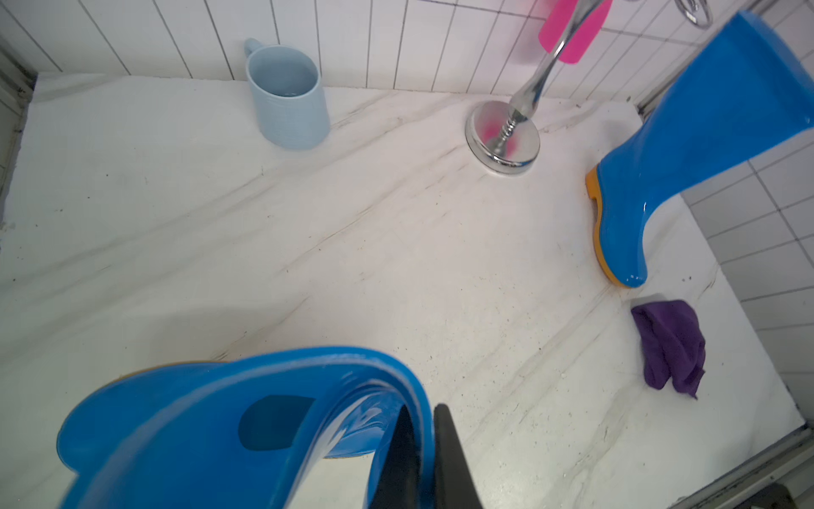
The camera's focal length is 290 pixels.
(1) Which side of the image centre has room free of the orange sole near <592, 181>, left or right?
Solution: left
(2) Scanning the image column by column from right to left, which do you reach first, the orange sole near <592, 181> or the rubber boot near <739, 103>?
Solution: the rubber boot
